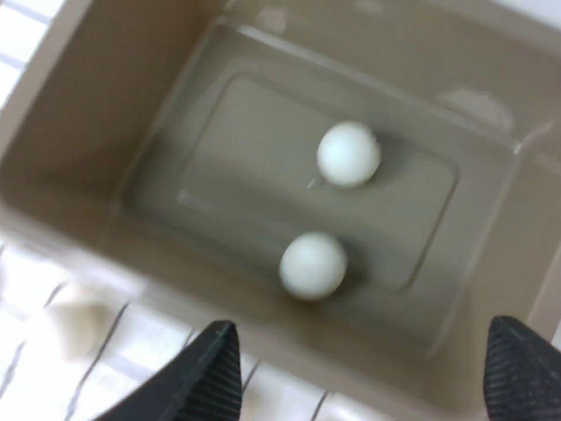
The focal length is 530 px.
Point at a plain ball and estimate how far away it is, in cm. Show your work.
Position in the image: (315, 258)
Edge pixels: (288, 291), (338, 241)
Apparent span = √((338 − 288)² + (291 − 241)²) = 71 px
Real span ≈ 4.3 cm
Depth = focal length × real span ÷ apparent span = 530 × 4.3 ÷ 71 = 32.1 cm
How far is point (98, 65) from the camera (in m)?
0.29
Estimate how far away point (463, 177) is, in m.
0.35
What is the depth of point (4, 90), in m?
0.38
